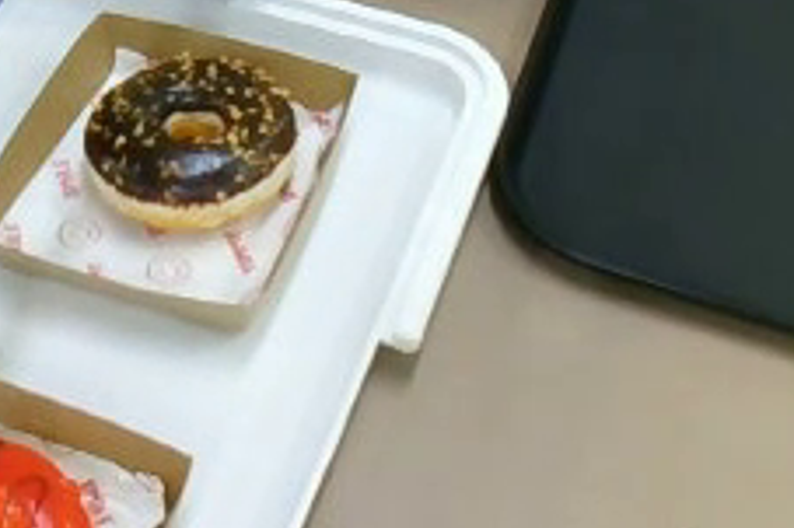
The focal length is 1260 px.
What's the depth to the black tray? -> 0.607 m.
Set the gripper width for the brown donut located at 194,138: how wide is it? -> 0.092 m.
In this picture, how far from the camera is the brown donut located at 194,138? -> 0.550 m.
